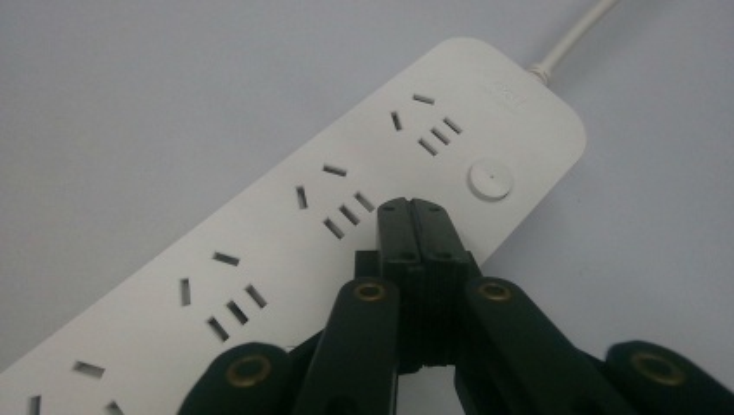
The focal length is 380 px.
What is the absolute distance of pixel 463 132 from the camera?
12.8 centimetres

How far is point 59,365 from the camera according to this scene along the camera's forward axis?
0.096m

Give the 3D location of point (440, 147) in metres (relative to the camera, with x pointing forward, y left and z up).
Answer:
(0.126, -0.025, 0.020)

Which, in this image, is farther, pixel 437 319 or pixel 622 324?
pixel 622 324

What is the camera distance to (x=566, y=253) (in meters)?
0.148

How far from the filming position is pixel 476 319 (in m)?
0.065

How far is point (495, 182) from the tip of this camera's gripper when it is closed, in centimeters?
3.7

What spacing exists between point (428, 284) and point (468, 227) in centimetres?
4.7

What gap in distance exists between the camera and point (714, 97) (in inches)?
7.16

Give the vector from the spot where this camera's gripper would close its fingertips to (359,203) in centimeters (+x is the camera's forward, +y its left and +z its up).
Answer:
(0.4, 1.1, 0.8)

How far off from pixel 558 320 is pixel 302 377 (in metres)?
0.113

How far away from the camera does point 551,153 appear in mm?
127

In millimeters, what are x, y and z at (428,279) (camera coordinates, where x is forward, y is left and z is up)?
(74, -12, -14)

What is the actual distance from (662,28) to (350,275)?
215 mm

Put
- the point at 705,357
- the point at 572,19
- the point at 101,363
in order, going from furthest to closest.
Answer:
the point at 572,19, the point at 705,357, the point at 101,363

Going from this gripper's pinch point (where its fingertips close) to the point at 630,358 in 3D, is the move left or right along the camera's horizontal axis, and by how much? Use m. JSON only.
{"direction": "right", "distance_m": 0.031}

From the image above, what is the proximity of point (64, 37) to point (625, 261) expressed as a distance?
0.262 meters

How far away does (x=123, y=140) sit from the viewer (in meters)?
0.154

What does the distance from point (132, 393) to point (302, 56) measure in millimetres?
147

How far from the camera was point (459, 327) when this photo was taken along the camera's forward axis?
7.3 centimetres

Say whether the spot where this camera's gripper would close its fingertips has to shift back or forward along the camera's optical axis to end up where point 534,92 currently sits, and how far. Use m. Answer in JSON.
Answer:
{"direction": "forward", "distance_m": 0.024}

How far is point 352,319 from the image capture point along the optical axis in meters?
0.064

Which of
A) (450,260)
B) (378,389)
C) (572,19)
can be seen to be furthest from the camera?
(572,19)

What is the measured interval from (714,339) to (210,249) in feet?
0.596

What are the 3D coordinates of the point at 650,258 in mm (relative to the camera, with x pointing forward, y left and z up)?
(150, -114, -21)

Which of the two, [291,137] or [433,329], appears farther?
[291,137]

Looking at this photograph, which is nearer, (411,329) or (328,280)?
(411,329)
